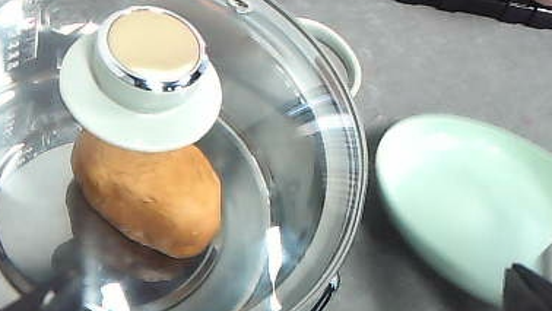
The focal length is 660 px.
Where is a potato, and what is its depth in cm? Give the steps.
Location: (161, 199)
Edges: (80, 187), (219, 207)
Size in the image = √((219 − 80)² + (207 − 187)²) = 140 px
Real size ≈ 7.6 cm
Distance = focal length × real size / size in the image = 660 × 7.6 / 140 = 35.8 cm
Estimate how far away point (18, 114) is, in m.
0.396
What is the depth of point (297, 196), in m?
0.402
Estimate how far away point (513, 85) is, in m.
0.667
